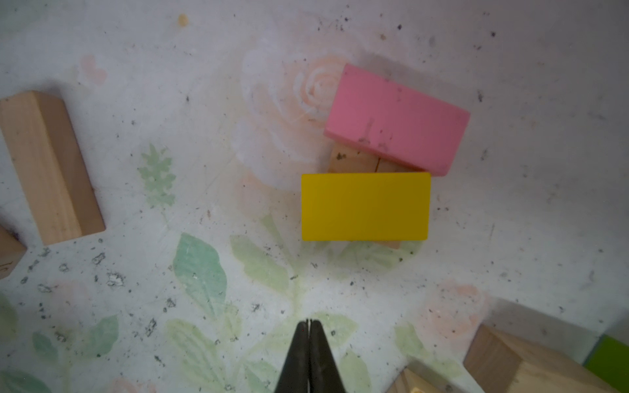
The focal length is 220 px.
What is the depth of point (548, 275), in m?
0.136
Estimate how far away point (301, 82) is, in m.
0.125
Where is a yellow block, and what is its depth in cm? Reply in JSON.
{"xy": [365, 205], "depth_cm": 10.3}
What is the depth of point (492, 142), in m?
0.128
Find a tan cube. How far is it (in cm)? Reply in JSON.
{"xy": [527, 364], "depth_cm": 11.2}
